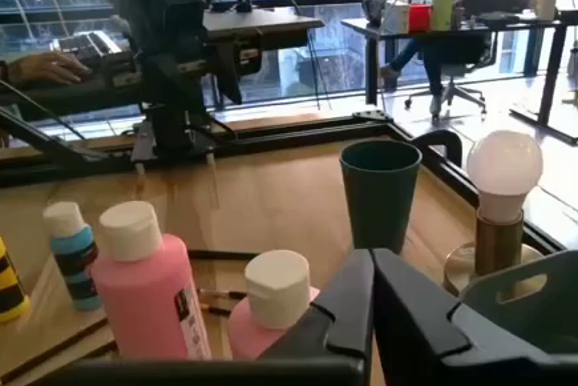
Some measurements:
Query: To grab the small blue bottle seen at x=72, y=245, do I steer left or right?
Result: Left.
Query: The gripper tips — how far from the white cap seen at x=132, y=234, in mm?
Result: Approximately 157 millimetres.
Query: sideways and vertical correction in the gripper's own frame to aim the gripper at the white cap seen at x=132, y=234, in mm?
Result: 114 millimetres left, 42 millimetres down.
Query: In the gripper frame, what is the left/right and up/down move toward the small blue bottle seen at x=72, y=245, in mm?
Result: 236 millimetres left, 116 millimetres down.
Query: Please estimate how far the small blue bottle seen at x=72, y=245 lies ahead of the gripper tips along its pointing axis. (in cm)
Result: Approximately 22.7 centimetres.
